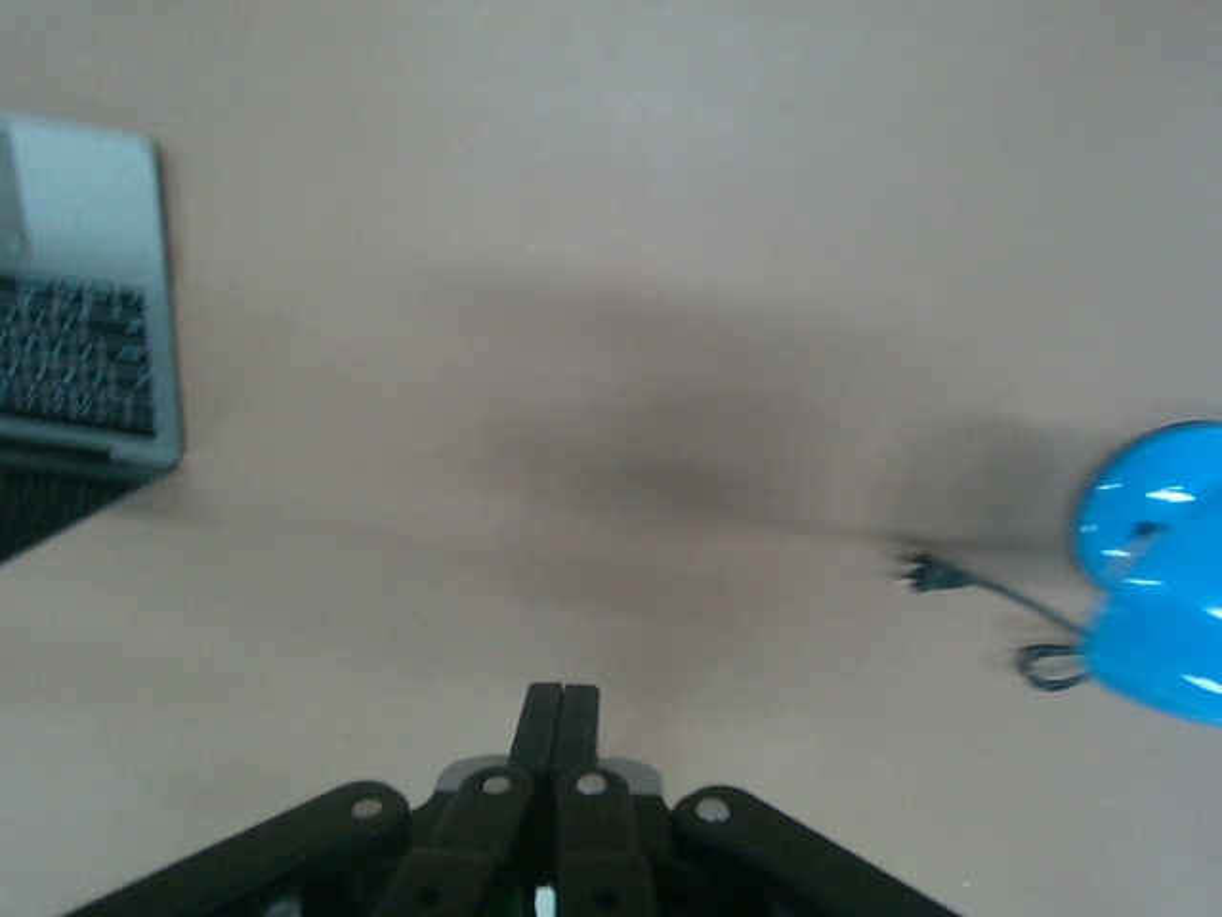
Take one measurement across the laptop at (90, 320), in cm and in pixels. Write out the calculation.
True span ≈ 23.5 cm
Edges: (90, 127), (90, 512)
Apparent span = 512 - 127 = 385 px
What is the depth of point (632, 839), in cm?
10.3
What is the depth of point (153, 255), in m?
0.46
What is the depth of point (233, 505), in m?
0.53
